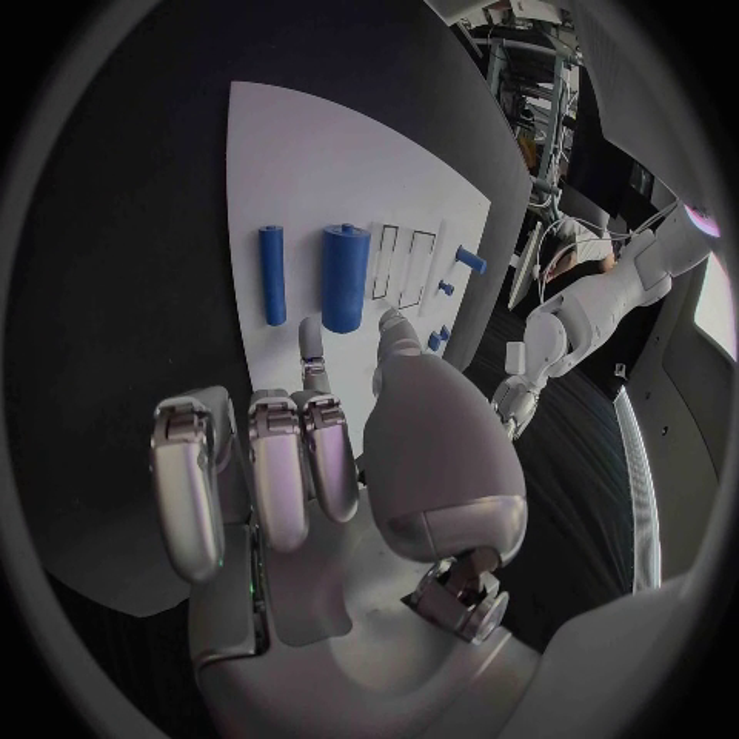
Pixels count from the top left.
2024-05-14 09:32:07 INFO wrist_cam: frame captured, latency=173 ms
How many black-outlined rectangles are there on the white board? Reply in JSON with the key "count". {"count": 2}
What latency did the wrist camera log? The log gives a latency of 173 ms.
Please verify whether the lens is less than 300 mm from the thin cylinder near (x=273, y=276). yes
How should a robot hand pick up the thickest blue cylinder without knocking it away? Open the fingers wide around its sides, then close them gently and evenly before lifting.
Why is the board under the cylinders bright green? It isn't green; the board is white.
